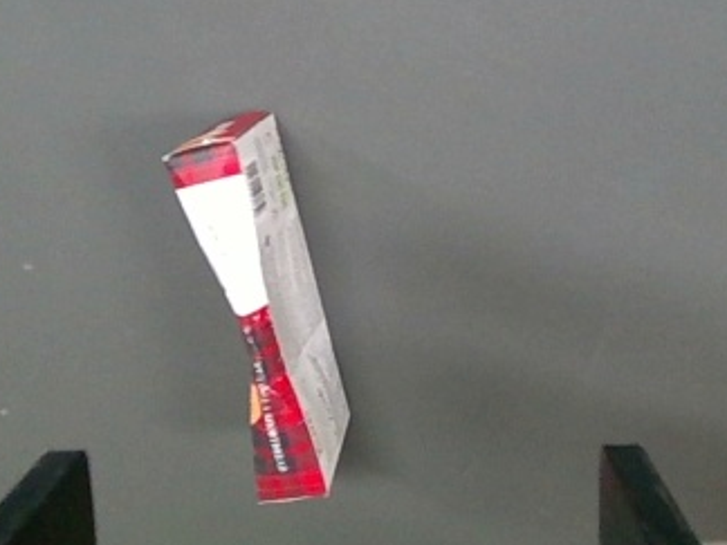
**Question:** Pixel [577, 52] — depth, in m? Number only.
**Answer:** 0.510

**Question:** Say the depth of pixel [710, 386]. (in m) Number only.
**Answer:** 0.565

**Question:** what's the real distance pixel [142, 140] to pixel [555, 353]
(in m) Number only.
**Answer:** 0.303

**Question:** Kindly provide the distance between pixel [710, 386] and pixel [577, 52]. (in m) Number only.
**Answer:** 0.234

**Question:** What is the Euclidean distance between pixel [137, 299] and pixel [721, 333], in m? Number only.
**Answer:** 0.386

